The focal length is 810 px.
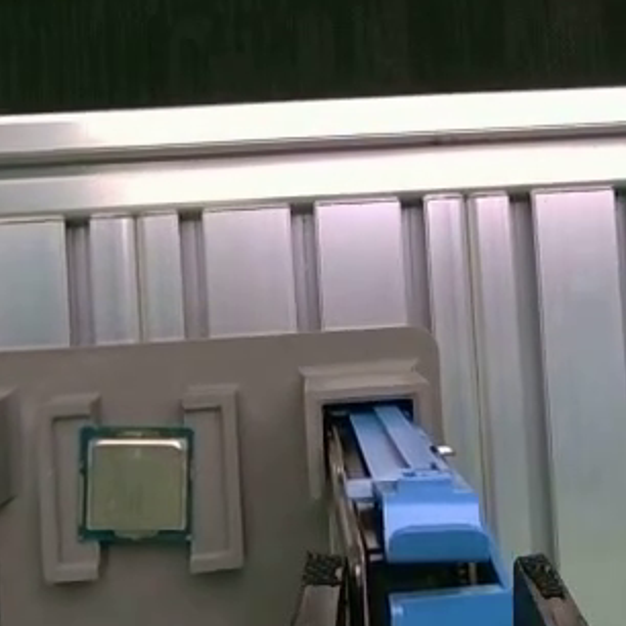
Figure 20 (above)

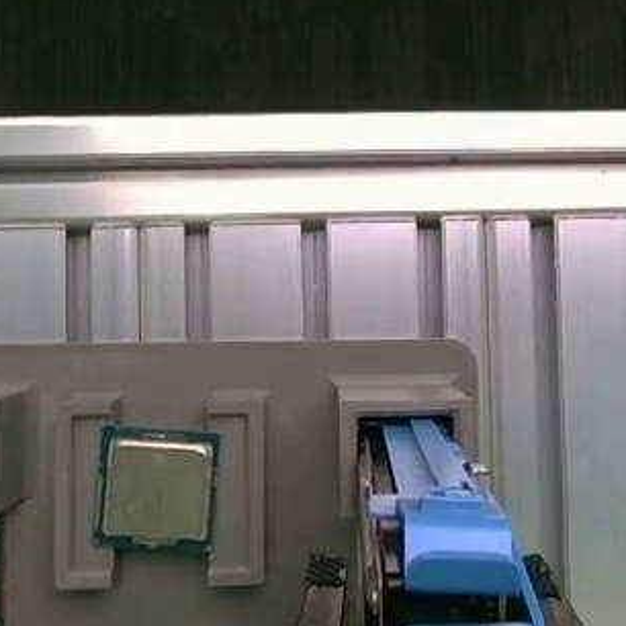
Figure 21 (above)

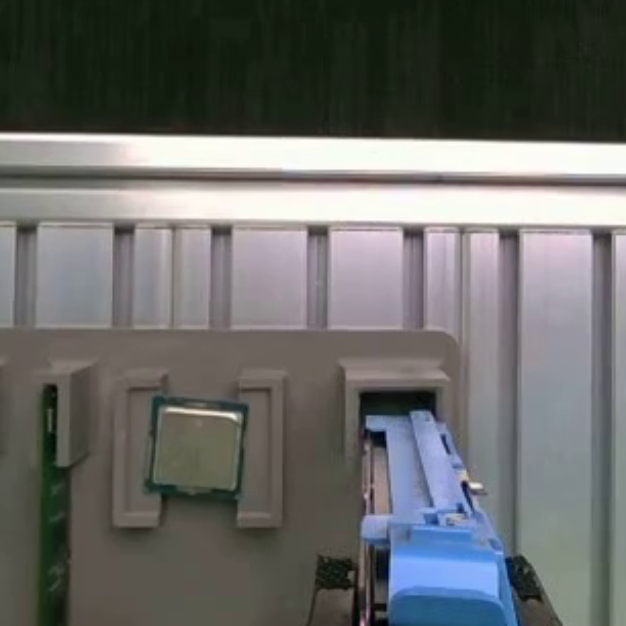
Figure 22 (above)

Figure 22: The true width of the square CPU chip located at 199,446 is 3.6 centimeters.
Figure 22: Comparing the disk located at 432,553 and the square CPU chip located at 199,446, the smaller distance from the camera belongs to the disk.
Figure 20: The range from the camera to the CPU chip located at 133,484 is 26.3 centimeters.
